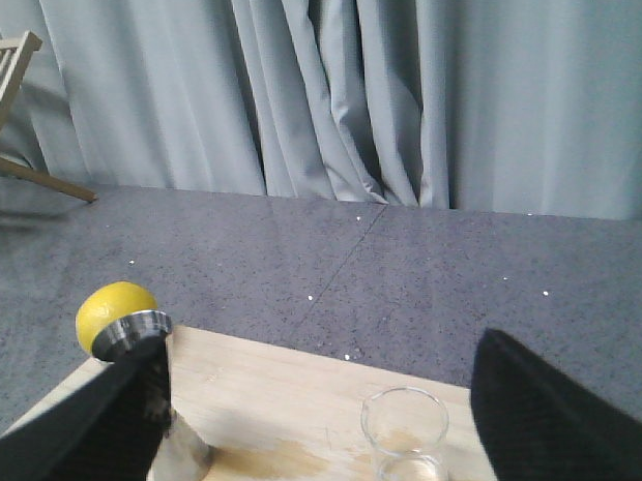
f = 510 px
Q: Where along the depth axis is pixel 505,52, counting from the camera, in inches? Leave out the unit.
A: 22.9
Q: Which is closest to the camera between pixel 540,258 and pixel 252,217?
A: pixel 540,258
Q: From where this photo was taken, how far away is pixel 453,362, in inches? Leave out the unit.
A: 16.9
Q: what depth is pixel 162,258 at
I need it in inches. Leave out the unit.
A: 26.2
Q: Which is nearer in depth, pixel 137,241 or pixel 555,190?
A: pixel 555,190
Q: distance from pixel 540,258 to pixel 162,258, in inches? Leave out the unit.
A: 18.1
